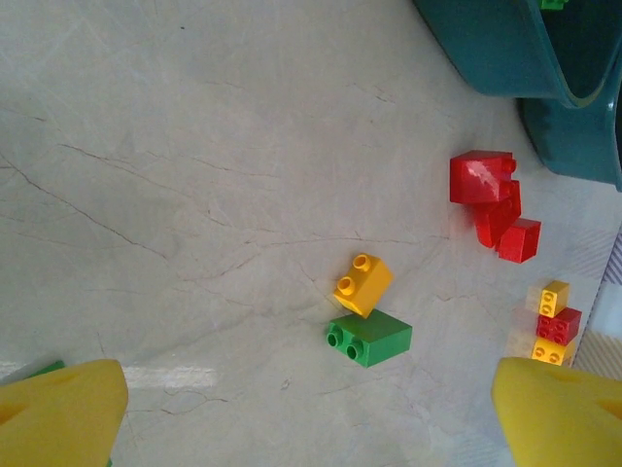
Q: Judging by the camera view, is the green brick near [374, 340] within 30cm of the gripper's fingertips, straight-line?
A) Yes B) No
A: A
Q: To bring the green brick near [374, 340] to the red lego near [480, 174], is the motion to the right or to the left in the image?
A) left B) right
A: B
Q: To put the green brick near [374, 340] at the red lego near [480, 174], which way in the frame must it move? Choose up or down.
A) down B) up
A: B
